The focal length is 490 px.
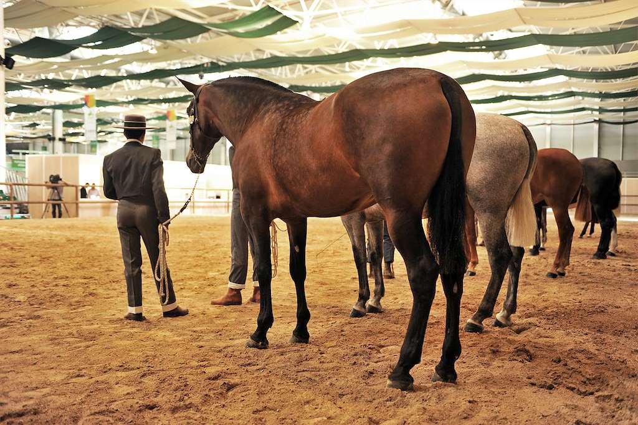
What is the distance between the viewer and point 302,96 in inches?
129

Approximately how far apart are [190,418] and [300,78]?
14.4 meters

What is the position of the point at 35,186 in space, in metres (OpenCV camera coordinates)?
(-8.77, -0.80, 15.32)

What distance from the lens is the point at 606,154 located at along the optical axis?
87.0 ft

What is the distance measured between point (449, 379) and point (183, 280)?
13.0 ft

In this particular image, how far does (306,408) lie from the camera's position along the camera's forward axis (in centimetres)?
228

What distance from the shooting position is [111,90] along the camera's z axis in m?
20.5

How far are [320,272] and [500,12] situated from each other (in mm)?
6296

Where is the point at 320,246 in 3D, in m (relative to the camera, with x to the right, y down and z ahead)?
(0.03, 0.62, 9.02)

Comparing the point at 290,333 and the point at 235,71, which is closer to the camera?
the point at 290,333

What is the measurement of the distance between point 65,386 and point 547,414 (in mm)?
2334

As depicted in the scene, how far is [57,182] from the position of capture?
600 inches

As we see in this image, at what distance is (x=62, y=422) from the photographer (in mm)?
2117

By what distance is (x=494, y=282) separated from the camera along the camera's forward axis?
12.5ft

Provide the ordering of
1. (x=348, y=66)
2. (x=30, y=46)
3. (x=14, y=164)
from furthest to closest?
(x=14, y=164) > (x=348, y=66) > (x=30, y=46)

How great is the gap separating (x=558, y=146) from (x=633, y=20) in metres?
11.0

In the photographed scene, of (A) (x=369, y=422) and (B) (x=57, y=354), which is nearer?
(A) (x=369, y=422)

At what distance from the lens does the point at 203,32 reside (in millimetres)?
11203

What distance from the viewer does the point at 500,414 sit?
2193mm

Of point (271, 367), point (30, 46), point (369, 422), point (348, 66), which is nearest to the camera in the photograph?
point (369, 422)

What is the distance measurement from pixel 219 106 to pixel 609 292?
14.2 feet

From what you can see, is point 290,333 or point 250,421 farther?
point 290,333

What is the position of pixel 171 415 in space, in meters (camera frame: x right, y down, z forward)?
(-0.65, 0.90, 2.20)
